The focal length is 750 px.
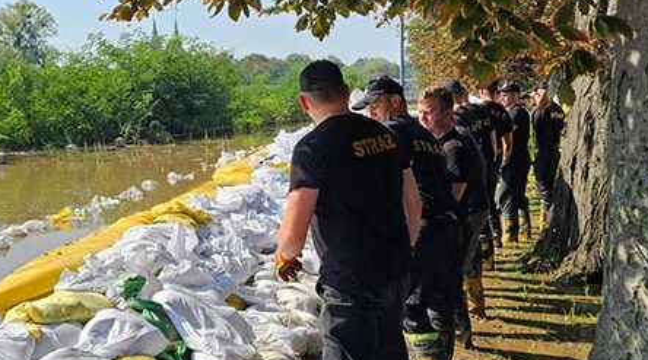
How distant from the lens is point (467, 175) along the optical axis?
383 cm

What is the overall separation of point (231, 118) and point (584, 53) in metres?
26.4

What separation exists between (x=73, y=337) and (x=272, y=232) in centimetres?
278

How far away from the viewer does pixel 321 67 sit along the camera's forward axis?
2380 millimetres

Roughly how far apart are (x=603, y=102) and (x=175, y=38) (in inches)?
903

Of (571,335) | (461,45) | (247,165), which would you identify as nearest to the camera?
(461,45)

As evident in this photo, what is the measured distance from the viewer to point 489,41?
168 centimetres

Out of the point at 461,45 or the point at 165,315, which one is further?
the point at 165,315

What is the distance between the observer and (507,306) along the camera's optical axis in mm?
4846

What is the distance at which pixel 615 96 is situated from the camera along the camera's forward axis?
2225 millimetres

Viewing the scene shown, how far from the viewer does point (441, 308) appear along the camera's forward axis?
3.35 meters

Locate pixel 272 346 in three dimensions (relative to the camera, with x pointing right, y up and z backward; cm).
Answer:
(-24, -76, -344)

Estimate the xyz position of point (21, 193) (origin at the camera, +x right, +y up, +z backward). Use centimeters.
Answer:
(-494, -22, -1186)

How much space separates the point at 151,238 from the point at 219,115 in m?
22.5

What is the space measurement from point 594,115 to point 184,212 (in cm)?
301

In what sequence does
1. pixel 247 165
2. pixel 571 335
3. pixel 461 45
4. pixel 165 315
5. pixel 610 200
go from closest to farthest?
pixel 461 45 < pixel 610 200 < pixel 165 315 < pixel 571 335 < pixel 247 165

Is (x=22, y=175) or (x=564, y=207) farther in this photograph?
(x=22, y=175)

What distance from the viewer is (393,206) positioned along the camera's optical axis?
2.41 meters

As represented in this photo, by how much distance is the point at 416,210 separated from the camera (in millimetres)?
2615

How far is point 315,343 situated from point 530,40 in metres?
2.42

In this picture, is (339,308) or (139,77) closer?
(339,308)

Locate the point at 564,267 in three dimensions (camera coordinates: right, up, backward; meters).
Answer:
(1.66, -0.61, -5.45)

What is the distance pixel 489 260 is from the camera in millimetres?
5868
